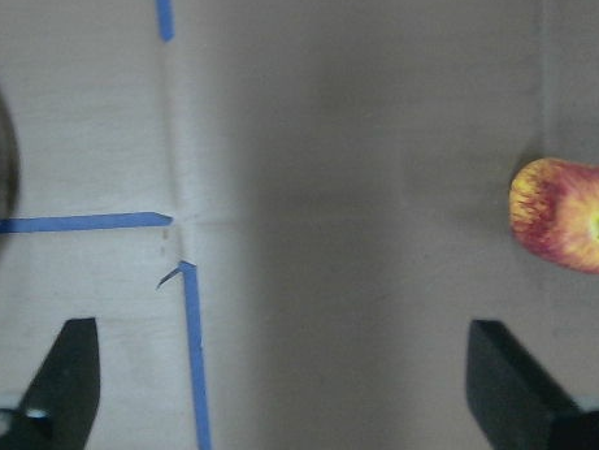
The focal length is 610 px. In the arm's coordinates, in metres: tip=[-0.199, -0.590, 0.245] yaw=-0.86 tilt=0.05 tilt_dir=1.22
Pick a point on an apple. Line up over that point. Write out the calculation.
Apple: pixel (571, 208)
Going straight down, the gripper lands at: (263, 136)
Gap right in the picture ≈ 0.168 m
Gap up in the picture ≈ -0.031 m
Picture right, in the arm's axes = (cos(yaw), sin(yaw)) = (cos(-0.86), sin(-0.86)) = (0.652, -0.758)
Picture up, in the arm's axes = (-sin(yaw), cos(yaw)) = (0.758, 0.652)
Move = gap right × picture right + gap up × picture up = 0.168 × (0.652, -0.758) + (-0.031) × (0.758, 0.652) = (0.086, -0.148) m
New position = tip + move = (-0.199, -0.590) + (0.086, -0.148) = (-0.113, -0.738) m
Distance to move = √(0.086² + (-0.148)²) = 0.171 m
Lined up before moving (within 0.02 m)? 0.171 ≥ 0.02, so no
